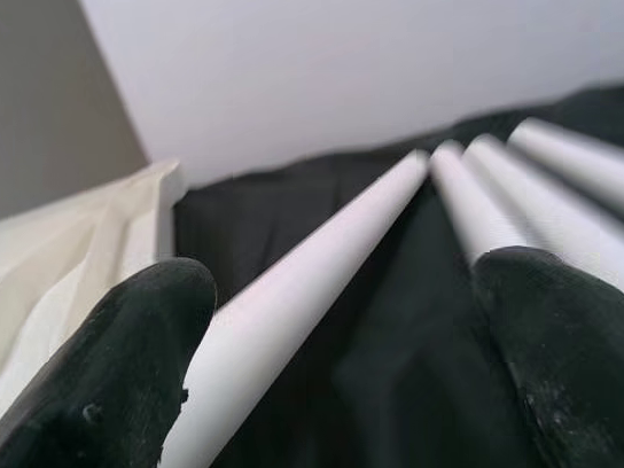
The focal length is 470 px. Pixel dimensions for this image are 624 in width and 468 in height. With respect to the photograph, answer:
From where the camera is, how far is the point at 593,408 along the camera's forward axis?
65 mm

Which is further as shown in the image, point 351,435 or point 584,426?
point 351,435

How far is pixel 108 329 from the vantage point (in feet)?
0.22

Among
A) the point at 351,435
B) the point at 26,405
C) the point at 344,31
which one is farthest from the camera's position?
the point at 344,31

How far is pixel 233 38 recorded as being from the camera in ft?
1.58

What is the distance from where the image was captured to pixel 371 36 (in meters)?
0.46

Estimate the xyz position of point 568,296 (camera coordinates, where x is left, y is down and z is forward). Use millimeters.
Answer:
(-42, 10, 76)

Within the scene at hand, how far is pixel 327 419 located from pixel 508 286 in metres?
0.12

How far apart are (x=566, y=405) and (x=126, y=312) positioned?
0.220 feet

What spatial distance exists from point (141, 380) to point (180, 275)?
2.4 centimetres

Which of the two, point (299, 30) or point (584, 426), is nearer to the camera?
point (584, 426)

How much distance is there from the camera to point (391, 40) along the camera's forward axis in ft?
1.51

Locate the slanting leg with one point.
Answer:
[306,270]

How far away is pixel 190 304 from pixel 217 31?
1.514ft

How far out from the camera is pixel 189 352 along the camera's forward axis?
0.275 ft

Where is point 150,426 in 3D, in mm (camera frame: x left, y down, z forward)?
(24, 28, 68)

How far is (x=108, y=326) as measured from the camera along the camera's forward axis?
2.69 inches

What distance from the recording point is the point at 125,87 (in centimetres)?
51.7
